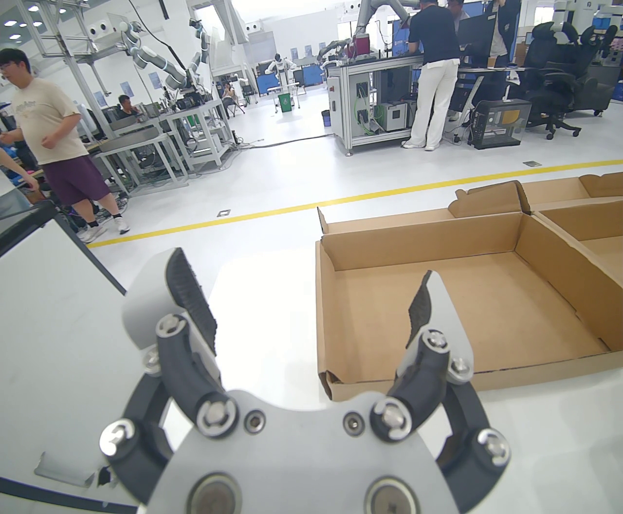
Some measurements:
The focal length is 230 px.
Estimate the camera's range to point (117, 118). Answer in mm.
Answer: around 3463 millimeters
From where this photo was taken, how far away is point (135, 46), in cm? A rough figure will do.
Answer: around 250 centimeters
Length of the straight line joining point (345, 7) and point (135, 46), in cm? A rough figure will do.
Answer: around 372 centimeters
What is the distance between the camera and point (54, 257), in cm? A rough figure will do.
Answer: around 38 centimeters
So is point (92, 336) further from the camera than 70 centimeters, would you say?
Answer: no
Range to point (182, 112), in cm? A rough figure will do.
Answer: around 298 centimeters
